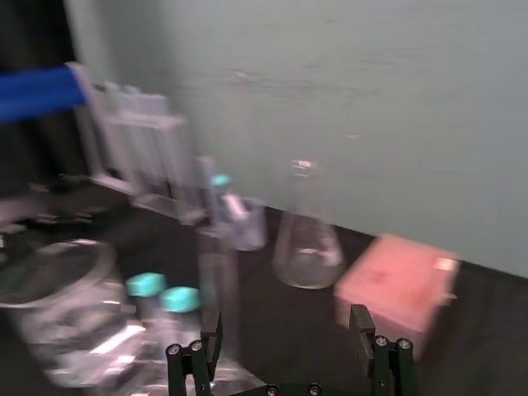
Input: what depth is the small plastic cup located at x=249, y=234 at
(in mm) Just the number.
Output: 455
